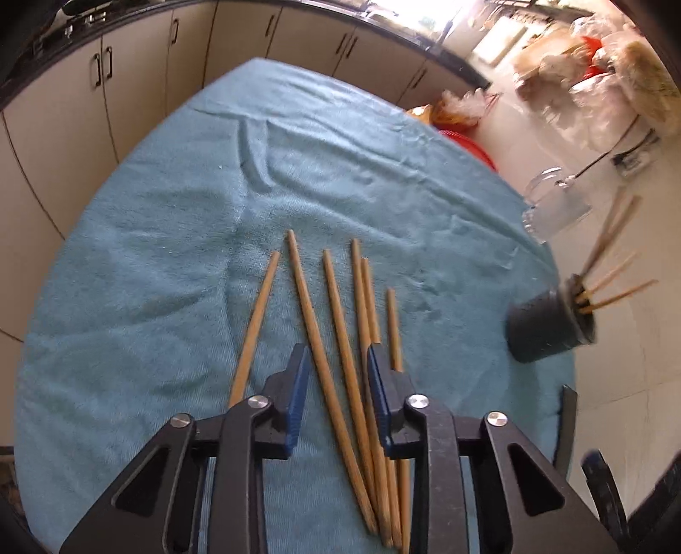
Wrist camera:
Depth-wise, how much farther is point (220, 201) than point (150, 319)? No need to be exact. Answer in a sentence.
That's about 2 inches.
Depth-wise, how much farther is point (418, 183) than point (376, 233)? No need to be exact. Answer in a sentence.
That's about 3 inches.
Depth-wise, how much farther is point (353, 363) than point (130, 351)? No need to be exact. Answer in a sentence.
That's about 2 inches.
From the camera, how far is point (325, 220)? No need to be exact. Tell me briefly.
Roughly 8 inches from the viewpoint.
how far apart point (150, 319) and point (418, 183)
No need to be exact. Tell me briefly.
Roughly 12 inches in a straight line.
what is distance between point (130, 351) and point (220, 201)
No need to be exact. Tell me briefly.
roughly 5 inches
